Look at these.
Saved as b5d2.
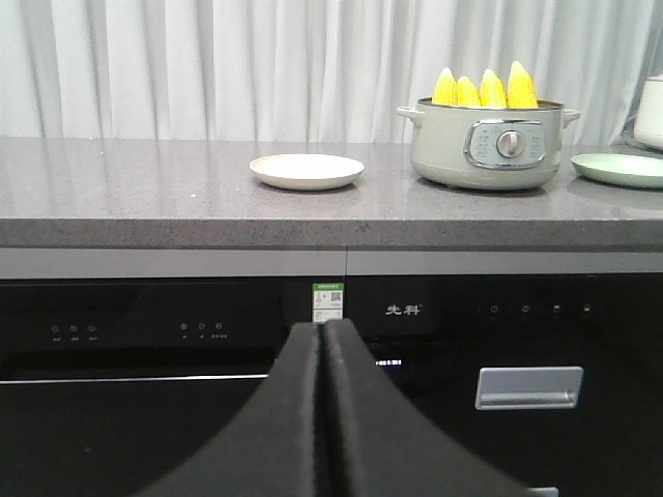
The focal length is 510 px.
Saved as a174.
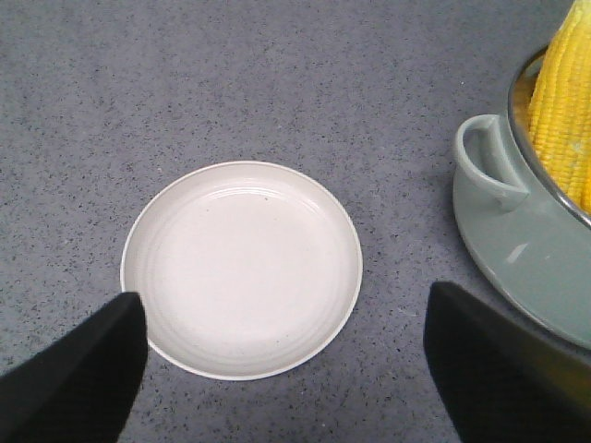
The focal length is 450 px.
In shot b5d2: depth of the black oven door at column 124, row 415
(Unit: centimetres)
79
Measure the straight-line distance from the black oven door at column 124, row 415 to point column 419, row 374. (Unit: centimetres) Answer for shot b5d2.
45
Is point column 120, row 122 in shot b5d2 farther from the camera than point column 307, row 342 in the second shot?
Yep
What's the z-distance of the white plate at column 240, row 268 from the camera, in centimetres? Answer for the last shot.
39
